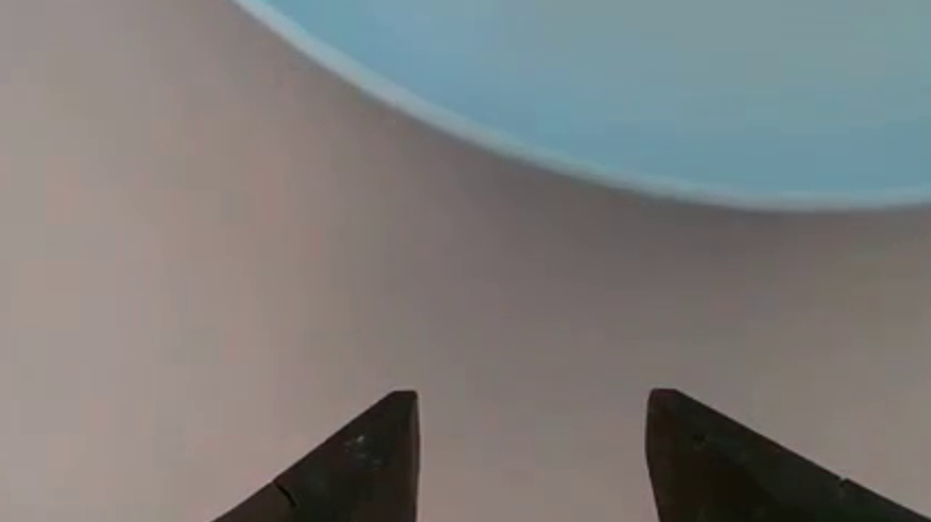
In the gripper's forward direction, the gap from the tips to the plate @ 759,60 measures 1.5 inches.
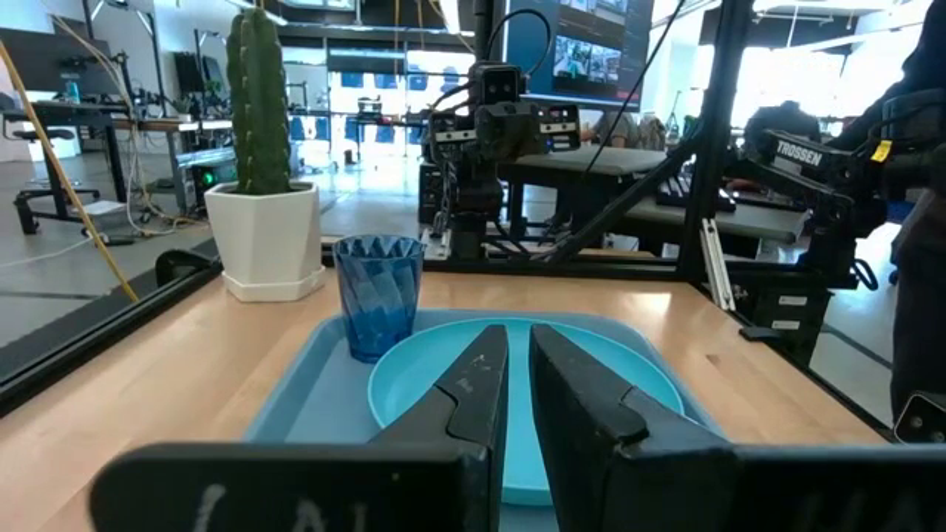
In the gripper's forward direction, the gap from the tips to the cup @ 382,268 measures 11.9 inches.
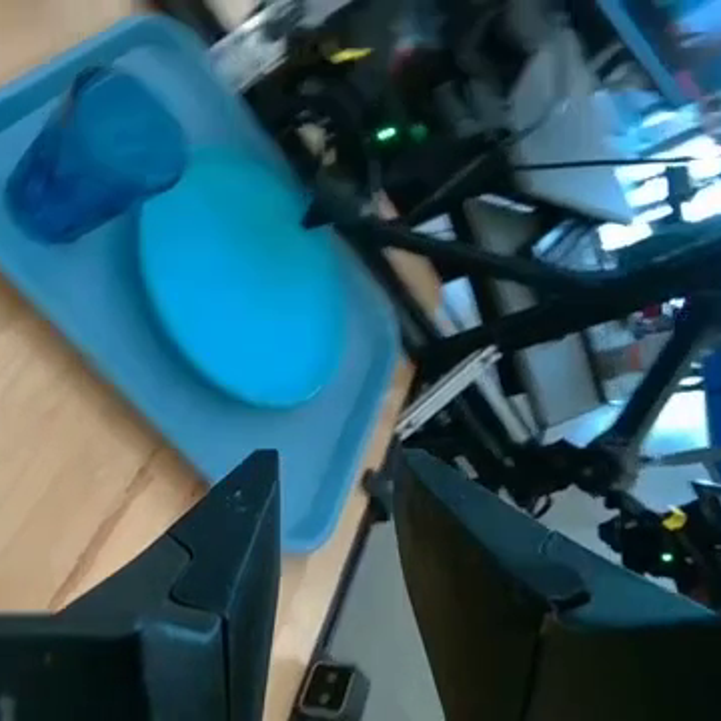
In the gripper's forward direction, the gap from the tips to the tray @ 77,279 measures 15.3 inches.
